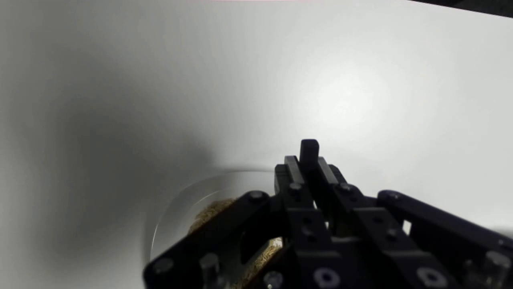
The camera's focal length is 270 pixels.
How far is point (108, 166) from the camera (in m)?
0.294
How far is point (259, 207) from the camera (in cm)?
11.3
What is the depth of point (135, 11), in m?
0.278
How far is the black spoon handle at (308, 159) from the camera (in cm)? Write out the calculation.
Real size: about 2.0 cm
Opposite edges: (307, 173), (310, 139)
Size in the image = sqrt((310 - 307)^2 + (173 - 139)^2) = 34 px
Depth = focal length * real size / size in the image = 270 * 2.0 / 34 = 15.9 cm
